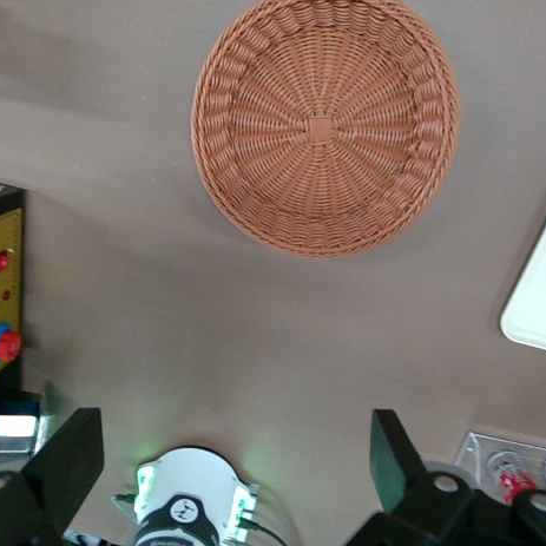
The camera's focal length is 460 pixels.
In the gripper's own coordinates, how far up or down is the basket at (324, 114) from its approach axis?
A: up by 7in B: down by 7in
A
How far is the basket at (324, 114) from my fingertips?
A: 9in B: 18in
B
